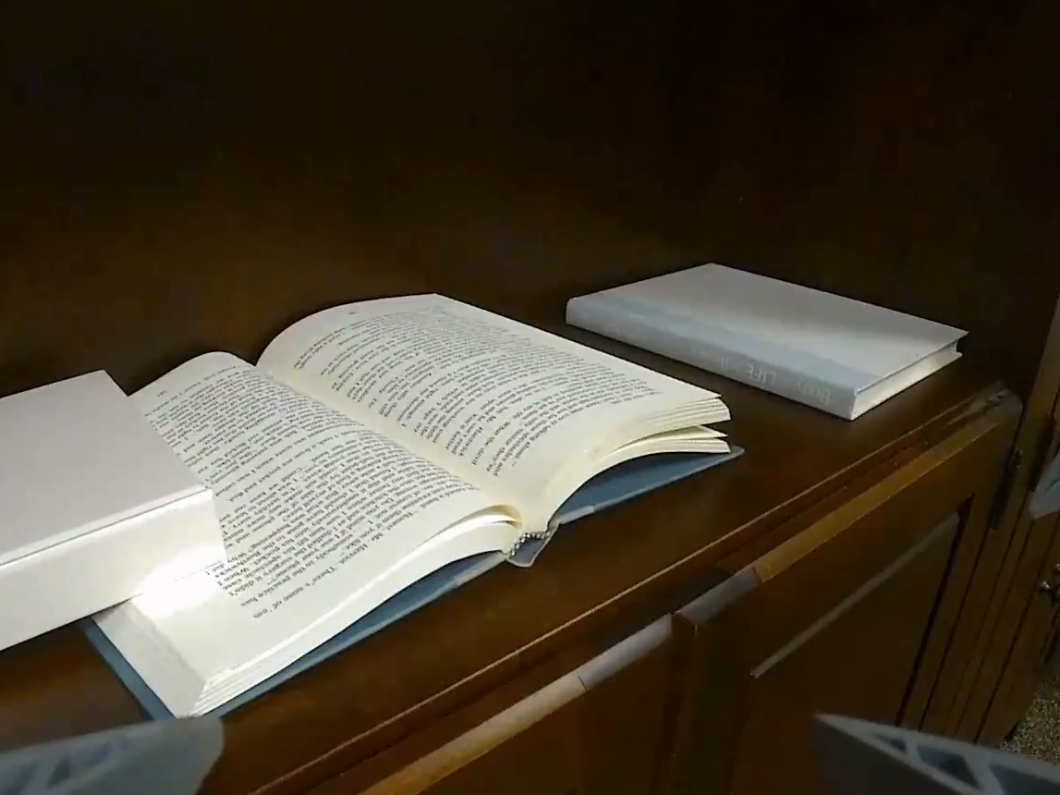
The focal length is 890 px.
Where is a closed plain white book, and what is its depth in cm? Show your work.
Pixel: (766, 332)
Edges: (602, 290), (921, 379)
Size in pixels = sqrt((921 - 602)^2 + (379 - 290)^2) = 331 px
Physical size: about 24.9 cm
Distance = focal length * physical size / size in pixels = 890 * 24.9 / 331 = 67.0 cm
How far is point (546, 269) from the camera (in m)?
0.68
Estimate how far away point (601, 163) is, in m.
0.68
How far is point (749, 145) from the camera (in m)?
0.78
